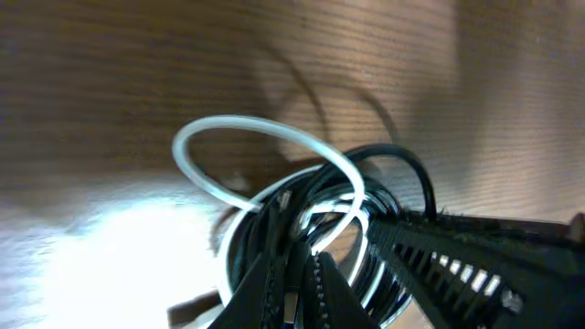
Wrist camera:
Query: What's the distance from my viewpoint to point <55, 206> (m)? Number only.
Result: 0.090
Query: What's the distance to point <269, 278> from the camera position (m)? Number only.
Result: 0.076
Query: State how much farther from the camera point <266, 189> is than point <82, 214>. Use m. Number only.
Result: 0.029
Query: camera to point <121, 83> distance pls
Use m. Number only.
Result: 0.088
Query: depth of point <503, 68>
Use m. Number only.
Result: 0.180
Query: distance camera point <217, 275>
Use m. Number only.
Result: 0.126
